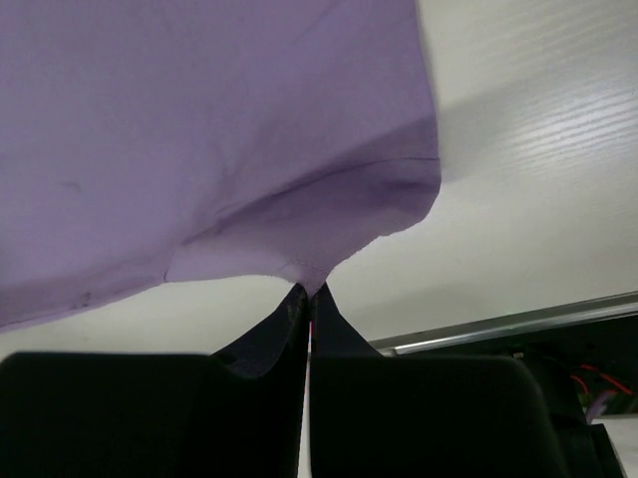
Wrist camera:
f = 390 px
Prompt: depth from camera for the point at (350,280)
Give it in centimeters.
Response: 32.0

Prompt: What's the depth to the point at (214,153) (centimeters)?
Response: 26.5

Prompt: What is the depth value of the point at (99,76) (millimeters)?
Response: 249

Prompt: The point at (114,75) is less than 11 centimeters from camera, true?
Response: no

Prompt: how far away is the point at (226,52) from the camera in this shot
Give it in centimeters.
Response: 22.9

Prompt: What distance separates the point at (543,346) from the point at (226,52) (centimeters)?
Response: 30.9

